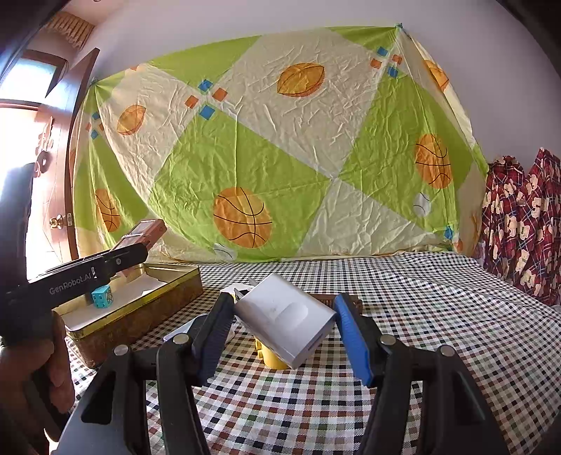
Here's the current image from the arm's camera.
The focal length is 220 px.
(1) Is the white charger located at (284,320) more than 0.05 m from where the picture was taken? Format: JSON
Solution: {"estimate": true}
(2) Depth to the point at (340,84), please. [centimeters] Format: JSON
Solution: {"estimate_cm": 45.6}
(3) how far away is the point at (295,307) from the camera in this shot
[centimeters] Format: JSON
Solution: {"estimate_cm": 10.9}
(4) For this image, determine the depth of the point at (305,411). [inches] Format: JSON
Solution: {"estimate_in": 5.1}
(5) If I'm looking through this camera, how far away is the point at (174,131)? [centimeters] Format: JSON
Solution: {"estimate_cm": 50.2}
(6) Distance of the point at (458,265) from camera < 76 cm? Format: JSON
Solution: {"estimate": true}
